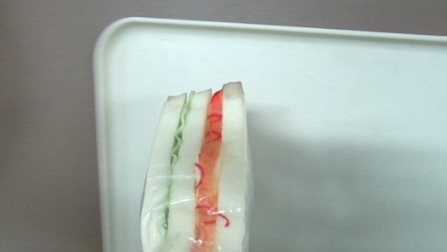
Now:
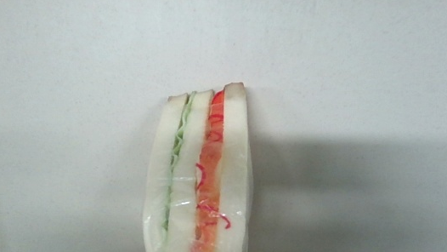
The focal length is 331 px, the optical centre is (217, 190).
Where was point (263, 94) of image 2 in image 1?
[351, 127]
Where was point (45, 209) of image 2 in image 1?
hidden
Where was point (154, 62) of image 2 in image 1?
[271, 97]
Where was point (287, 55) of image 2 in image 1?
[374, 101]
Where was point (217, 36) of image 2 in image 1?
[322, 82]
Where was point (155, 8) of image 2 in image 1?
[278, 58]
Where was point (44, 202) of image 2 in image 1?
hidden
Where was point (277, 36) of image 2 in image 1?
[368, 87]
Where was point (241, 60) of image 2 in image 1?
[338, 101]
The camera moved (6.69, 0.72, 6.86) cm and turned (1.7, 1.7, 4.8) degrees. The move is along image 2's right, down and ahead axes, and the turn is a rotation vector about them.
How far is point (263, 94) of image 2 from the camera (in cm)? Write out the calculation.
In image 1: (351, 127)
Lens distortion: small
With the camera's turn undone = (351, 127) rotated by (-1.7, -1.7, -4.8) degrees = (334, 127)
Shift in x = 334 - 263 = 71 px
Pixels from centre = 334 - 217 = 117 px
Depth = (focal length * move right - pixels from centre * move ahead) / shift = (331 * 6.69 - 117 * 6.86) / 71 = (2214.39 - 802.62) / 71 = 1411.77 / 71 = 19.9 cm
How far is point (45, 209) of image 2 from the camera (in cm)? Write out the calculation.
In image 1: hidden, so can't triangulate
Estimated depth: about 23.4 cm
